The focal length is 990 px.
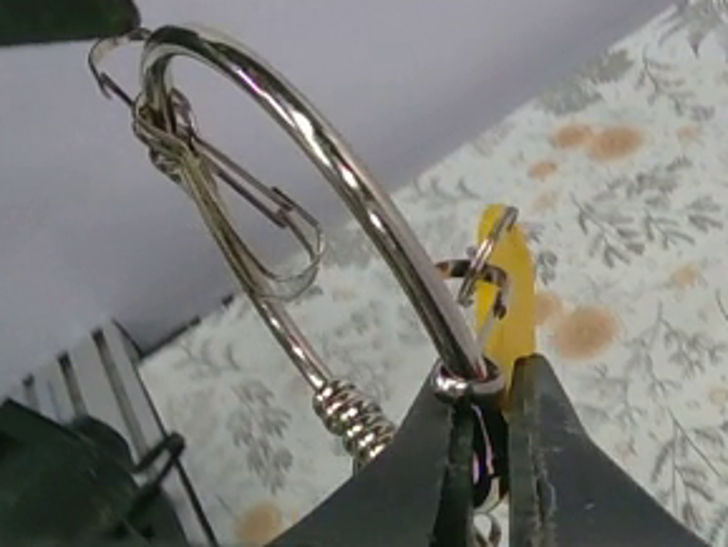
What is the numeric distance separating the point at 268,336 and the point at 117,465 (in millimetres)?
230

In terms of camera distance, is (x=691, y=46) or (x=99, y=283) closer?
(x=691, y=46)

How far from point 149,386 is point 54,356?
12.3 centimetres

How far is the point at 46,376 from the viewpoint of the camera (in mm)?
770

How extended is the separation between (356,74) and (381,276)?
19.0 centimetres

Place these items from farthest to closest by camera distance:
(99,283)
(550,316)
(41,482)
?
1. (99,283)
2. (550,316)
3. (41,482)

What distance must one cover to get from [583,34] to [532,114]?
144 mm

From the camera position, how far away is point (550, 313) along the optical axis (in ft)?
1.888

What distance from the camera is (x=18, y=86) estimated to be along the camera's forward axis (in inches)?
27.46

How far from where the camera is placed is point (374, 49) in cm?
77.8

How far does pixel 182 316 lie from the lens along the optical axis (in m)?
0.815

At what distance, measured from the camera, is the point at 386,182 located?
2.716 feet

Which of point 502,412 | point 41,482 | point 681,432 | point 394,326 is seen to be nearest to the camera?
point 502,412

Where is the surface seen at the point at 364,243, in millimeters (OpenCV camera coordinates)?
(2, -22, 719)

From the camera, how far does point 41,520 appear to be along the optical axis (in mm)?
440

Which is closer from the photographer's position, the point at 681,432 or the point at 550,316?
the point at 681,432

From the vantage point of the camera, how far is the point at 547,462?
0.099 m

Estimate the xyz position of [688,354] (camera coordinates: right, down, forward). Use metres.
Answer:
(0.171, 0.043, 0.504)

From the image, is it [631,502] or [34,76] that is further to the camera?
[34,76]

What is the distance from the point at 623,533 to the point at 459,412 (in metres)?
0.041

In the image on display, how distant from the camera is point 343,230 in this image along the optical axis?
742mm

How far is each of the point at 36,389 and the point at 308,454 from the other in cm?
27.8

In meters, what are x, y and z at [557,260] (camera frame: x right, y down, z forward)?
(0.122, -0.008, 0.609)
